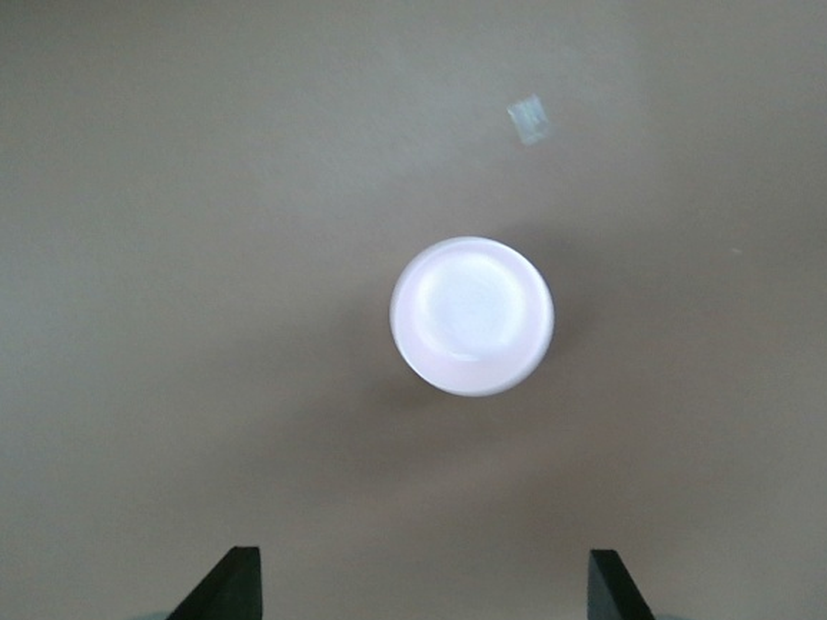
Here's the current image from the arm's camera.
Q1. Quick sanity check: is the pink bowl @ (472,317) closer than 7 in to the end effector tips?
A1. No.

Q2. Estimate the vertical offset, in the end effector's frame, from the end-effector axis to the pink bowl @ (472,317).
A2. Up by 2.5 in.

